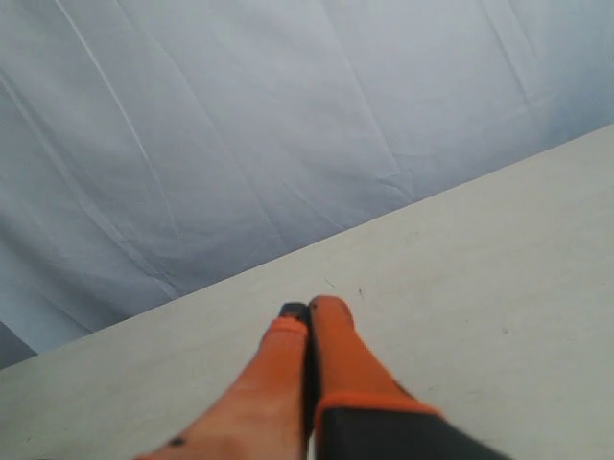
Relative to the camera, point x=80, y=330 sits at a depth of 94.8cm.
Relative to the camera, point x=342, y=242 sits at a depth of 65.4cm.
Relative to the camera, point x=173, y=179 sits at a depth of 78.2cm.
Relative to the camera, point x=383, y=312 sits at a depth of 47.7cm.
